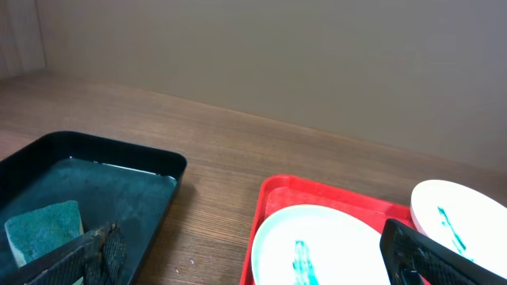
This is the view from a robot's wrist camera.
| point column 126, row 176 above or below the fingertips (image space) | Above. |
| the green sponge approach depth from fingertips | 9.7 cm. |
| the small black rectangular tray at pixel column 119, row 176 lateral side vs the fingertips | Left. |
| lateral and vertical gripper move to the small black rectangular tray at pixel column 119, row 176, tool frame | 18.0 cm left / 11.9 cm down. |
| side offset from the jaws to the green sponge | 18.6 cm left. |
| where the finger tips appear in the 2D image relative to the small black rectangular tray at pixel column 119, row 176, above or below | Below. |
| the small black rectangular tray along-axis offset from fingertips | 21.6 cm. |
